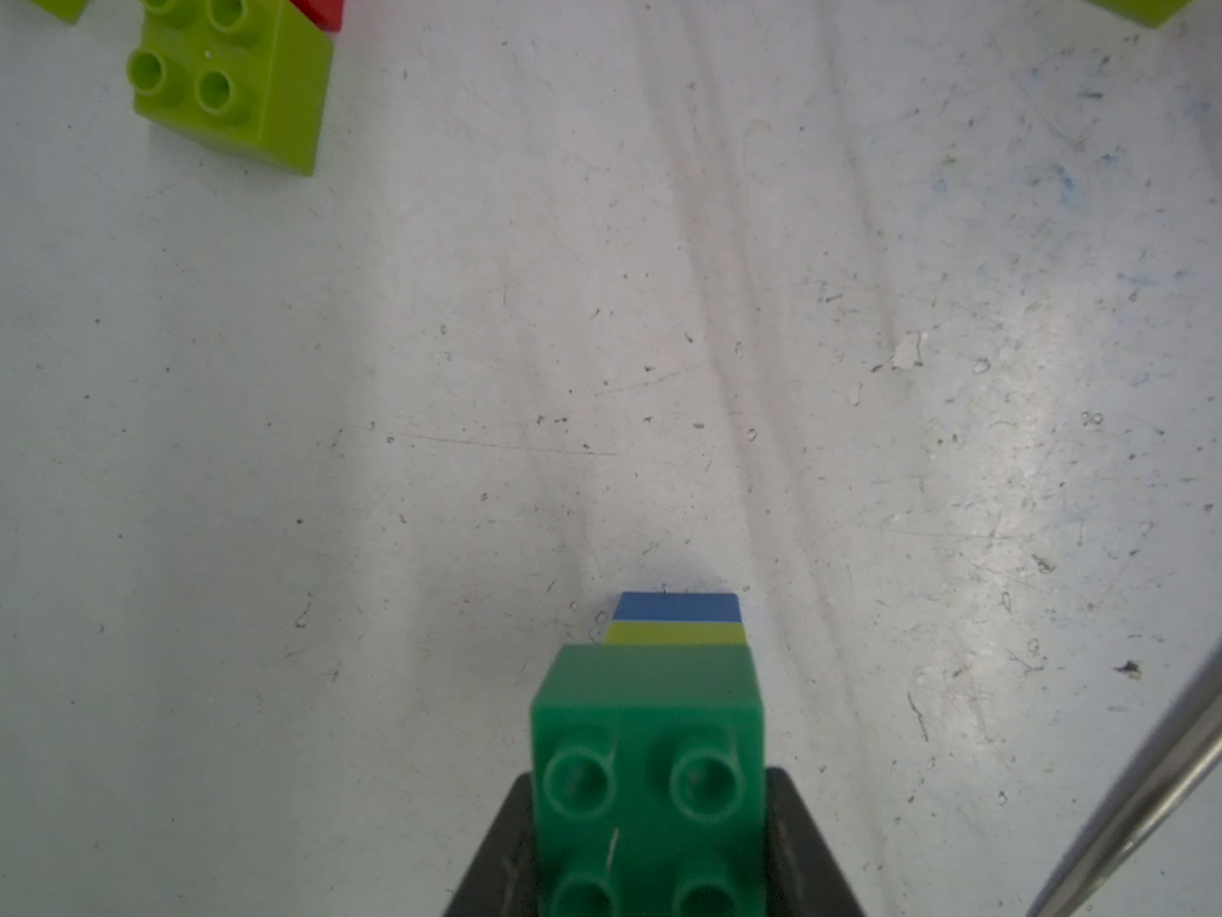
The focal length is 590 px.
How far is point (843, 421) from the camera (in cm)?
14.2
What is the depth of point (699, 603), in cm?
14.4
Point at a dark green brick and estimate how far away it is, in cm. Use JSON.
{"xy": [648, 791], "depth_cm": 7.2}
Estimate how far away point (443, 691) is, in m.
0.155
